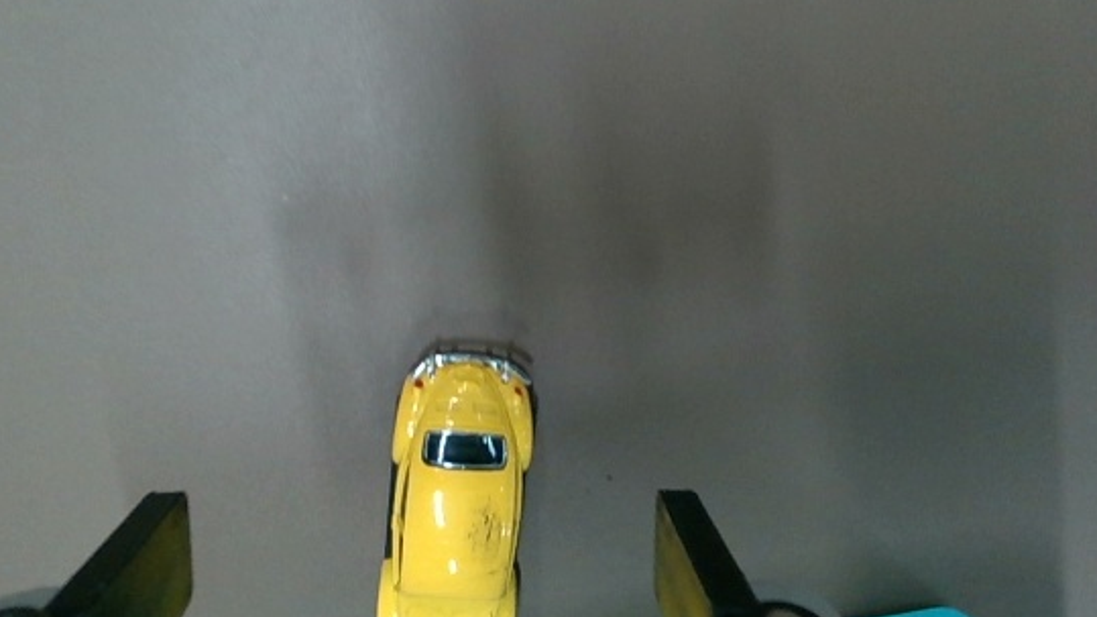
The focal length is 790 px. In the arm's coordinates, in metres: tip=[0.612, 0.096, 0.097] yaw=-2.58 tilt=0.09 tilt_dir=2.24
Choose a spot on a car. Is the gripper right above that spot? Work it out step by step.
Car: pixel (458, 512)
Where the gripper would land: (437, 372)
Error right in the picture ~ 0.006 m
Error up in the picture ~ -0.036 m
Picture right, in the arm's axes = (cos(yaw), sin(yaw)) = (cos(-2.58), sin(-2.58)) = (-0.846, -0.533)
Picture up, in the arm's axes = (-sin(yaw), cos(yaw)) = (0.533, -0.846)
Move = error right * picture right + error up * picture up = 0.006 * (-0.846, -0.533) + (-0.036) * (0.533, -0.846) = (-0.024, 0.027) m
Goal = tip + move = (0.612, 0.096) + (-0.024, 0.027) = (0.588, 0.123) m
Distance to move = sqrt((-0.024)**2 + 0.027**2) = 0.036 m
Lined up (within 0.02 m)? 0.036 >= 0.02, so no
